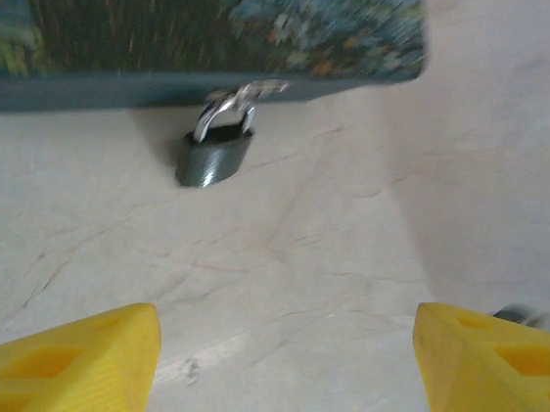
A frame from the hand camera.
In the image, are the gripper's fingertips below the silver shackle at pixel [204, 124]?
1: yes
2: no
1
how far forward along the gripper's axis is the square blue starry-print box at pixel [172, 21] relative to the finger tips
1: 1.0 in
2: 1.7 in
2
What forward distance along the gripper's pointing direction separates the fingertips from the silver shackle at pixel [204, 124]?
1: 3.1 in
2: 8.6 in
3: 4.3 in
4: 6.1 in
1
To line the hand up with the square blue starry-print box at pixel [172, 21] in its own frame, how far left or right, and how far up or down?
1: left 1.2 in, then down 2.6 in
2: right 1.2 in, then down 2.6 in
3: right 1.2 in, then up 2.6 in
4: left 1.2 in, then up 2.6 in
4
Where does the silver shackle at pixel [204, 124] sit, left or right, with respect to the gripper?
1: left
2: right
1
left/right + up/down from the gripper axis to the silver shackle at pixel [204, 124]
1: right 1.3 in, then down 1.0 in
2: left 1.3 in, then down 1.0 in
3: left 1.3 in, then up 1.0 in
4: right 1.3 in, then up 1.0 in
3
